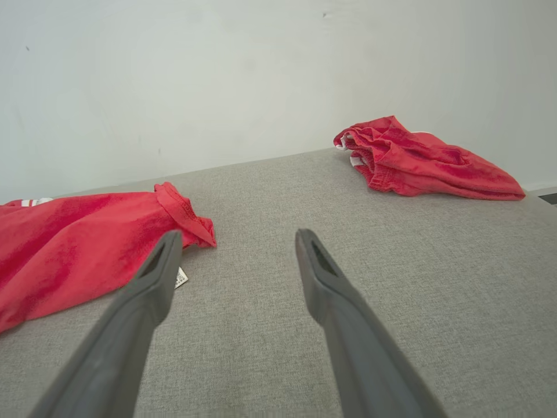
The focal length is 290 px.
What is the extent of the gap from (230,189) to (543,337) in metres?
0.321

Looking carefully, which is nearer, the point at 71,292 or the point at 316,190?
the point at 71,292

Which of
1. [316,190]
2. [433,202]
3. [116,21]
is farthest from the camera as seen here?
[116,21]

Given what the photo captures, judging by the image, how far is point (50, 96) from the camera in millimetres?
535

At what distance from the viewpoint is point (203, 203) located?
344 millimetres

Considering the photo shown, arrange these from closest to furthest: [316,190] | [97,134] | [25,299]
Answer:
[25,299] < [316,190] < [97,134]

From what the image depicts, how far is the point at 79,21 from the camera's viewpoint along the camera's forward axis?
49.4 centimetres

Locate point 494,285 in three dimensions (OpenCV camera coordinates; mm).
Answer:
(159, 57, 218)

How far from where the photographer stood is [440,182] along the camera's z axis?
30.8 centimetres

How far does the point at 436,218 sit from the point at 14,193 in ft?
2.756

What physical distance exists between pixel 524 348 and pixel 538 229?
5.55 inches

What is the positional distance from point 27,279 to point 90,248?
5.4cm

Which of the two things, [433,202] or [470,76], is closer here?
[433,202]

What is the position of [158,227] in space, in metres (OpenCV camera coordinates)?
(-0.104, 0.016, 0.235)

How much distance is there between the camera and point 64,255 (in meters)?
0.218

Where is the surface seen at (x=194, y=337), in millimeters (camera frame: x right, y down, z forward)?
(-60, 92, 192)

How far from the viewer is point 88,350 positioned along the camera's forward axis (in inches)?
2.17

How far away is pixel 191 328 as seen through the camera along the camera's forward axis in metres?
0.197

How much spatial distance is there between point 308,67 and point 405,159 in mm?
370

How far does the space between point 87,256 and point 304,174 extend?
276 mm

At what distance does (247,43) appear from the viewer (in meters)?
0.556

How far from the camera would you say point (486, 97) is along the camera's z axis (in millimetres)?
662

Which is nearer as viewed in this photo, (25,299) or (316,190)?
(25,299)
